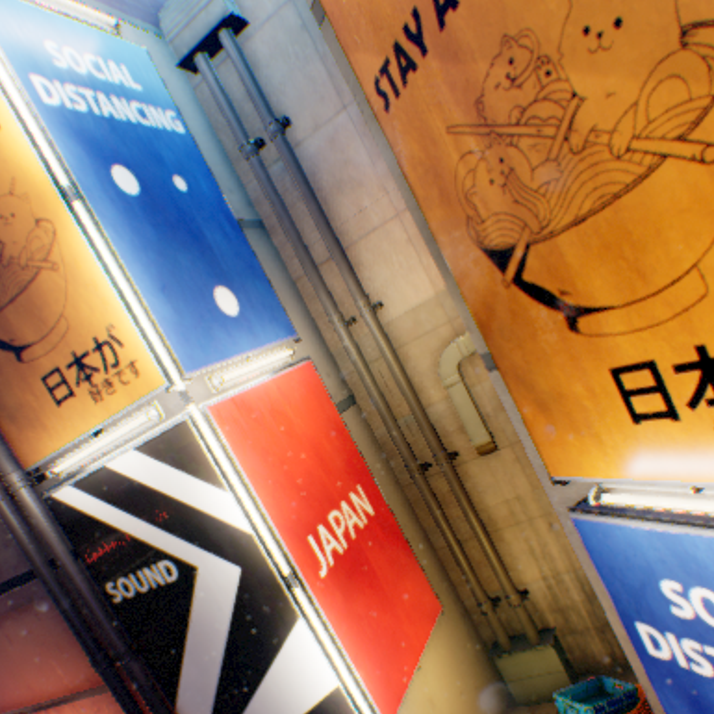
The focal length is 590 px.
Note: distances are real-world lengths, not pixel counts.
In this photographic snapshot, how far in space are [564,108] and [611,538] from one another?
9.36 ft

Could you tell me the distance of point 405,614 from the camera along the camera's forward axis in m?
7.74

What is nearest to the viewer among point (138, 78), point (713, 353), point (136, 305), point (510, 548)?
point (713, 353)

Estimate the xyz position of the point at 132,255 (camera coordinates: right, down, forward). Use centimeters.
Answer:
(-238, -102, 657)

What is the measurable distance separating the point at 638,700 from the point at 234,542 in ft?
18.1

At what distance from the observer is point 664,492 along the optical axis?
11.9ft

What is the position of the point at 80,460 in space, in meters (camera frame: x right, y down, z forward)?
(-3.24, 1.26, 6.88)

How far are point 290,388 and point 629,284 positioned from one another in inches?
211

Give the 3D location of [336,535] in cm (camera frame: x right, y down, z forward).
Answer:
(-26, 229, 727)

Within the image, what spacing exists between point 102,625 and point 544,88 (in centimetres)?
738

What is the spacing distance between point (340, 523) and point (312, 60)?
6.30m

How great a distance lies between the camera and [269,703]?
654cm

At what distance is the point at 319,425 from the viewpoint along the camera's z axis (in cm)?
813

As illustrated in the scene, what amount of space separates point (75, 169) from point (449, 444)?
6004 mm

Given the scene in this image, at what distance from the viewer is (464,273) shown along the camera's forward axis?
14.4 ft

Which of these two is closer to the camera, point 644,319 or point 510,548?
point 644,319

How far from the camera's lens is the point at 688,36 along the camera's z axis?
8.11 ft

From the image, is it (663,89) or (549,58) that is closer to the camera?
(663,89)

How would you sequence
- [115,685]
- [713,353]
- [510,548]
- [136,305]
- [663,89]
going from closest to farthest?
[663,89], [713,353], [136,305], [115,685], [510,548]

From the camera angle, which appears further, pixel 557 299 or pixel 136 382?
pixel 136 382

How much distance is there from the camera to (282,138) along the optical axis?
886 centimetres

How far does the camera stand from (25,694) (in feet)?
30.0

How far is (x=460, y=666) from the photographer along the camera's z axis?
849cm
